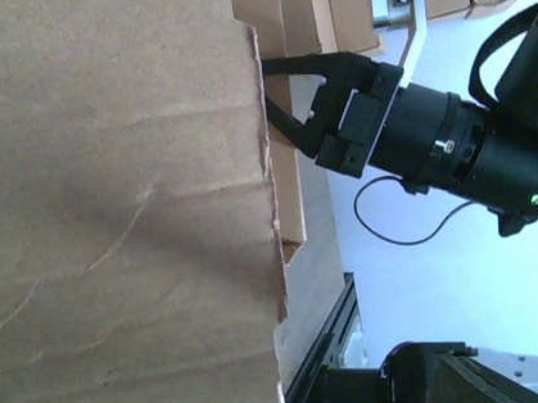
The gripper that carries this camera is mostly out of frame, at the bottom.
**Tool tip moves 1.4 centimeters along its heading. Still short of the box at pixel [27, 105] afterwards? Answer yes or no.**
yes

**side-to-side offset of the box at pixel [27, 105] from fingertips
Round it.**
Best guess: 4 centimeters left.

